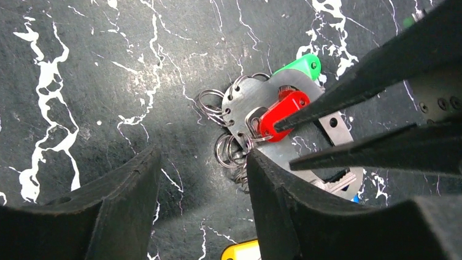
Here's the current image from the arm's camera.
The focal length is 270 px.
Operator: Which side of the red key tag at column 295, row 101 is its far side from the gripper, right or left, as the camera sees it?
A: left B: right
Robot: B: right
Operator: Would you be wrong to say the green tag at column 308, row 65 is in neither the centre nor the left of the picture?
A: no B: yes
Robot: A: no
